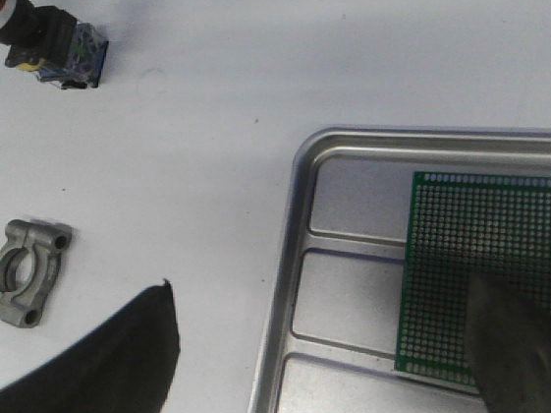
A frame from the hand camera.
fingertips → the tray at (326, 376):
3.7 inches.
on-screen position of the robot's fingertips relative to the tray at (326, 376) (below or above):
Above.
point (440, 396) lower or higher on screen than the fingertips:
Lower.
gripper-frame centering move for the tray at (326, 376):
0.1 inches to the right, 2.8 inches down.
